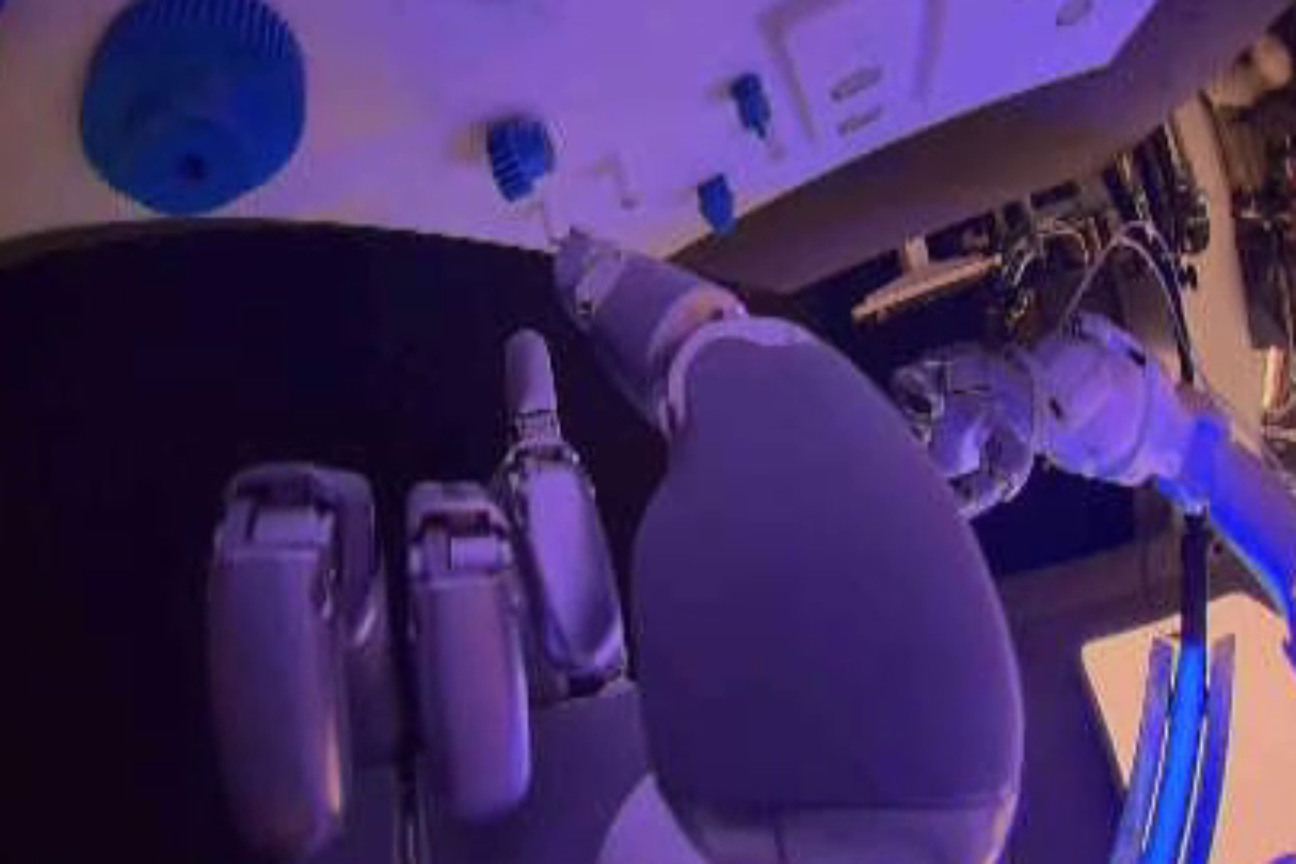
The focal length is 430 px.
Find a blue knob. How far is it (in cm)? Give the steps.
Location: (520, 155)
Edge pixels: (521, 116), (521, 200)
Size in pixels = 200 - 116 = 84 px
True size: about 2.6 cm
Distance = focal length * true size / size in pixels = 430 * 2.6 / 84 = 13.3 cm
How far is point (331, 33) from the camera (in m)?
0.08
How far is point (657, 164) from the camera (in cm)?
20.9
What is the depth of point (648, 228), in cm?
28.1
